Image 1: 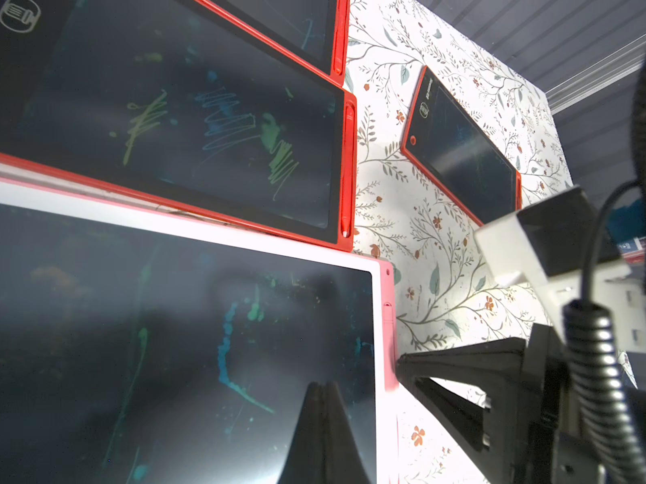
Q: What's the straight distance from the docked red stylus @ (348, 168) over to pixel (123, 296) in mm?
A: ~176mm
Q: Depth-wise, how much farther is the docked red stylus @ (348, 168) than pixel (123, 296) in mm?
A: ~100mm
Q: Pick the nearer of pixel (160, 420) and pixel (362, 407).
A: Pixel (160, 420)
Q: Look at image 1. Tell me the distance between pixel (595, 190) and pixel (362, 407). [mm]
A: ~705mm
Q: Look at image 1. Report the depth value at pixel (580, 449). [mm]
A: ~96mm
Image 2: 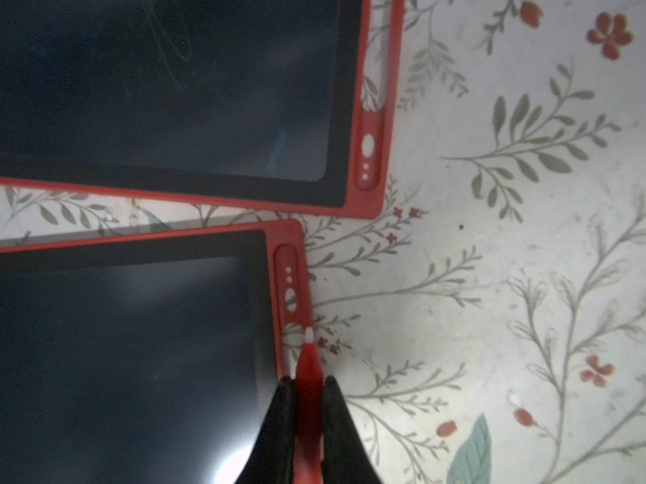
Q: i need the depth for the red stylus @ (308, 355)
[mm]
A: ~89mm
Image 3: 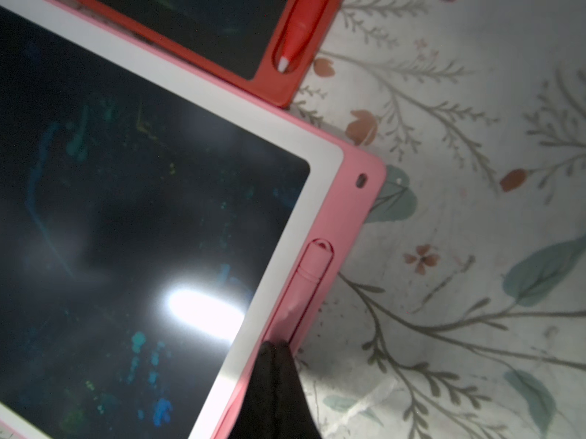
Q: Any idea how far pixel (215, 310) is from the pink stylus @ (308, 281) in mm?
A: ~39mm
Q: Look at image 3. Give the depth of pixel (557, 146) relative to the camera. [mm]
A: ~85mm
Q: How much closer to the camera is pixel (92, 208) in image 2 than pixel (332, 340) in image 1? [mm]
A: 69mm
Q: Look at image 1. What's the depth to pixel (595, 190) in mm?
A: ~577mm
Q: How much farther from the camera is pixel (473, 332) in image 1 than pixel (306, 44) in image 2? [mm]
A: 166mm
